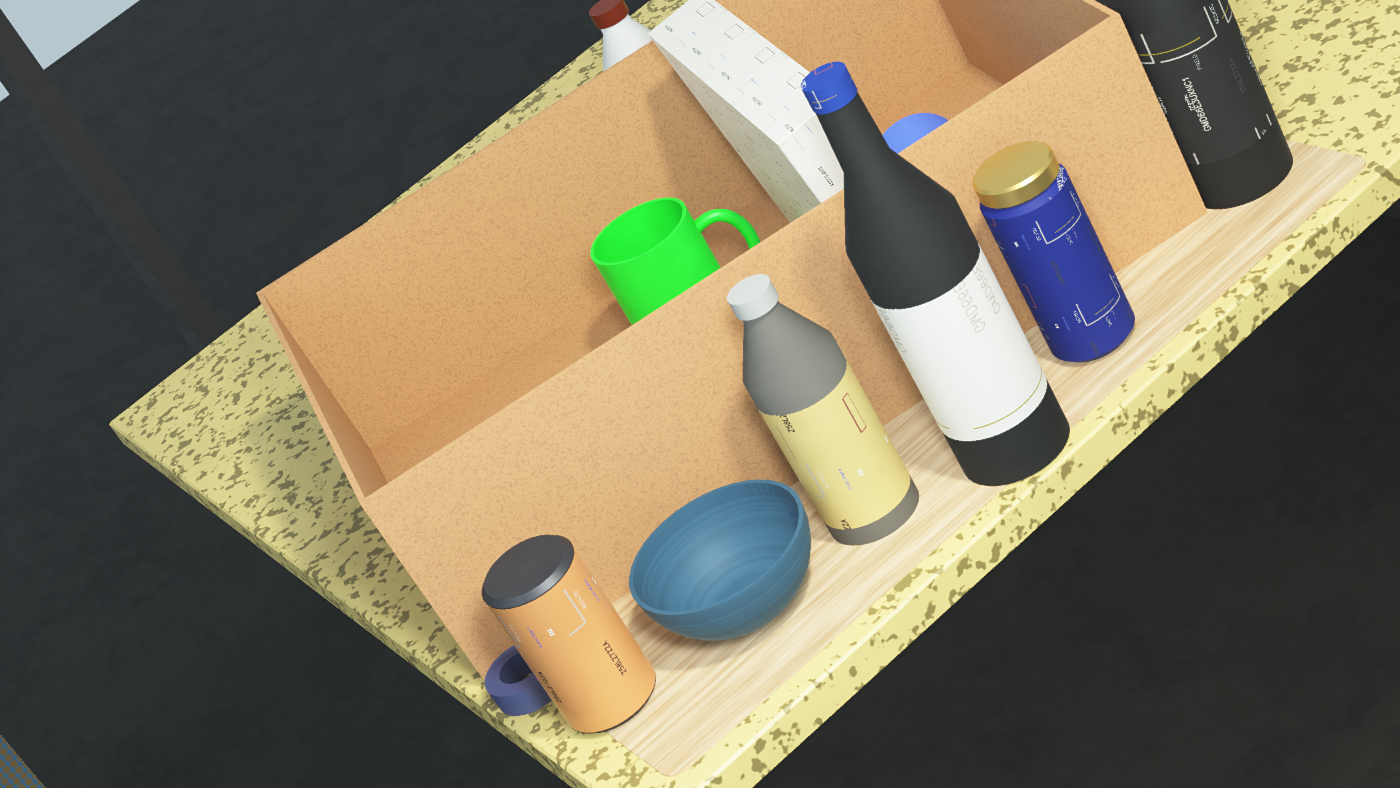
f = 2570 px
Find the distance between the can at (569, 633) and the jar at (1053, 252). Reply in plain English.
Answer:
I'd say 40cm.
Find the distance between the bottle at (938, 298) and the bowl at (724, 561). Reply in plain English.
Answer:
I'd say 25cm.
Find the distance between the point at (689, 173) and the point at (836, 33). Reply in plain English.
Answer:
I'd say 17cm.
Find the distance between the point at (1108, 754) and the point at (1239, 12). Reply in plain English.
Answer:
I'd say 88cm.
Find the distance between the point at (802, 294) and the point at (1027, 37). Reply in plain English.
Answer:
I'd say 34cm.
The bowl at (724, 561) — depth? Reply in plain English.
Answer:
Maybe 172cm.
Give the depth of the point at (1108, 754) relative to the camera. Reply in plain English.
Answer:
It's roughly 259cm from the lens.
